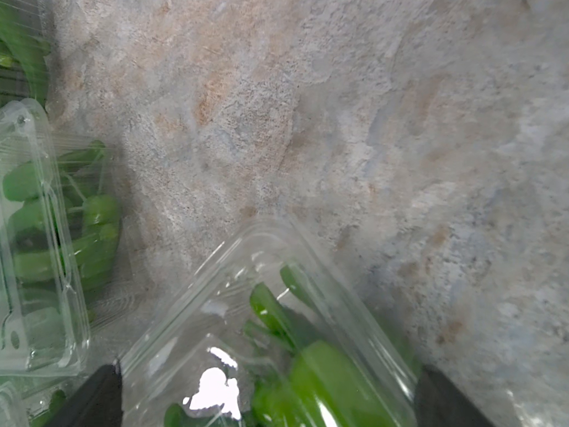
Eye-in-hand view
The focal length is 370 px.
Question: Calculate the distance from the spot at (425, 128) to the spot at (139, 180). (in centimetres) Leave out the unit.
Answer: 17.0

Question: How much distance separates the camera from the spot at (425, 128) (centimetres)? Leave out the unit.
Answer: 14.1

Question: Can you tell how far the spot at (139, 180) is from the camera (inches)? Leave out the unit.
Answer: 9.0

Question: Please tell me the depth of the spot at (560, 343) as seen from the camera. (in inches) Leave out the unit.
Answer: 5.2

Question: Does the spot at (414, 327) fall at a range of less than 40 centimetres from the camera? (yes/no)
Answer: Yes

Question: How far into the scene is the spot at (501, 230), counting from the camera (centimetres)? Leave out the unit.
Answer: 13.4

